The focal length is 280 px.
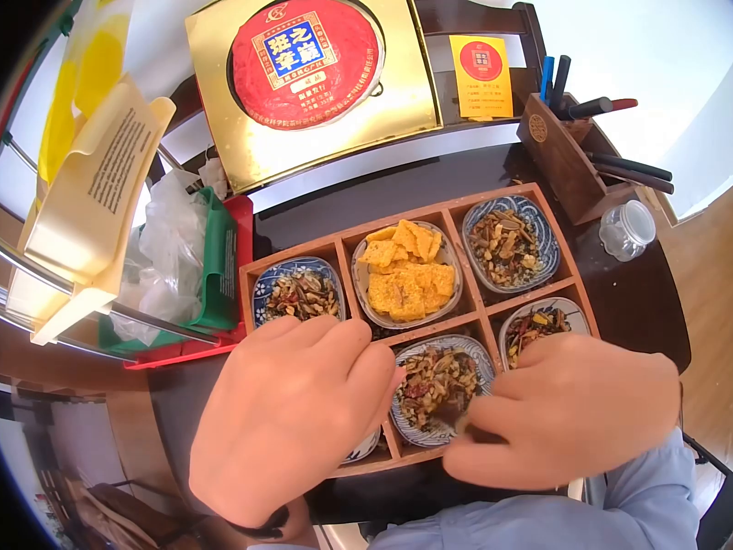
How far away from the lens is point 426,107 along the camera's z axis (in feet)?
0.97

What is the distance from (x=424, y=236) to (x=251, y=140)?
250 mm

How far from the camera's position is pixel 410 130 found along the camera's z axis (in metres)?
0.32

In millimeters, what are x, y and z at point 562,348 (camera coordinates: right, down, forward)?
(78, 30, 90)

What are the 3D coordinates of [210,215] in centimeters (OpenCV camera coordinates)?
(-17.2, -6.4, 27.0)

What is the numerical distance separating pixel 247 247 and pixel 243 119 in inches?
6.41

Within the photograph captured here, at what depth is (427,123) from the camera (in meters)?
0.31

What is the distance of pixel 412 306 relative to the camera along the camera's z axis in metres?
0.23

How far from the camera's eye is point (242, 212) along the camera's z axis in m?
0.36

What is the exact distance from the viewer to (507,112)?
325 mm

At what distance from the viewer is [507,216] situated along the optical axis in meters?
0.26

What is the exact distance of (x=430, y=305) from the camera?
9.45 inches

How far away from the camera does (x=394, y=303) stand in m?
0.23

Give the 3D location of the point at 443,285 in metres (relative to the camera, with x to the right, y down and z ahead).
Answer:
(0.066, 0.009, 0.236)
